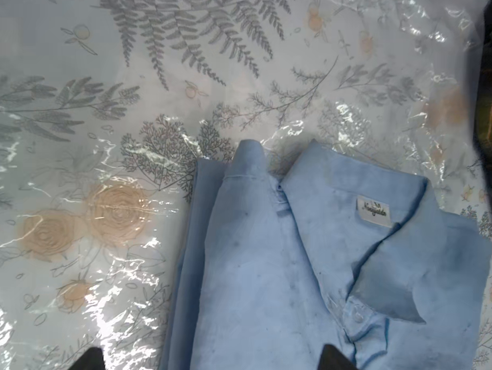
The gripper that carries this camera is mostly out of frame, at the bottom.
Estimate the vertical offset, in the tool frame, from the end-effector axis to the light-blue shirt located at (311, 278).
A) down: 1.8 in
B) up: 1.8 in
A

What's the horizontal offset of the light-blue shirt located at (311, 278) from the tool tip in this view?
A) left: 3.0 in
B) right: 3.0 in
B

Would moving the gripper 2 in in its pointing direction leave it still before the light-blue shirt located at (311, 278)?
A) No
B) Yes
B

